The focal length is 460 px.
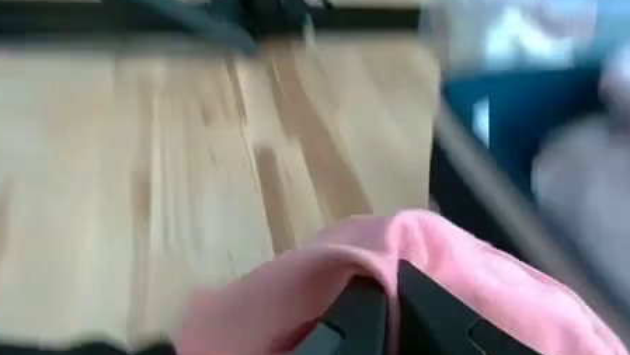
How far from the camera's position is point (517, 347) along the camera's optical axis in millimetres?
61

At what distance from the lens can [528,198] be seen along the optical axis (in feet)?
0.712

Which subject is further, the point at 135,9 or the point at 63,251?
the point at 135,9

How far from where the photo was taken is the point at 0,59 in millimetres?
510

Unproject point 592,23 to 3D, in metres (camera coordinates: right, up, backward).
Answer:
(0.265, 0.147, -0.419)

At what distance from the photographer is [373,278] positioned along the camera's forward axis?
9.0 centimetres

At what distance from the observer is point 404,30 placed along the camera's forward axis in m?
0.642

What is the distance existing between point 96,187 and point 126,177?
0.080ft

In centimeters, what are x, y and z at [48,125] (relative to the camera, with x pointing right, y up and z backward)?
(-24.2, 4.7, -43.4)

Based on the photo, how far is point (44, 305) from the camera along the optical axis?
29.7 centimetres

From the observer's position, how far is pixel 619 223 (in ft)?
0.871

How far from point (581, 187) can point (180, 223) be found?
288mm

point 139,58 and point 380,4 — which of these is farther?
point 380,4

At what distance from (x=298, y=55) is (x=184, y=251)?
0.324 m

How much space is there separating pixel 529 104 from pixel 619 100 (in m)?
0.060

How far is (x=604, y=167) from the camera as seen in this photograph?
11.15 inches

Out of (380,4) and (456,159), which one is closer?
(456,159)

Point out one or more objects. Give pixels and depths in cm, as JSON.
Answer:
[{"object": "hot pink cloth", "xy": [361, 258], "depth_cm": 9.3}]
